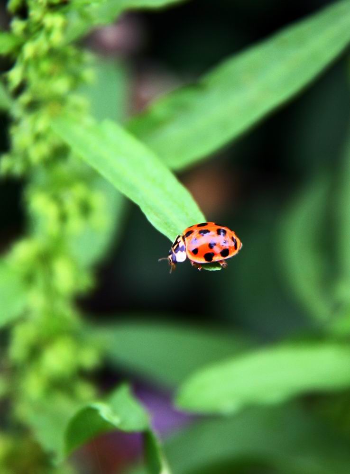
How far does the ladybug shell lie from the point of view of this shot (centimetres)? A rough figure will do. Tell me briefly.
Estimated at 10 centimetres.
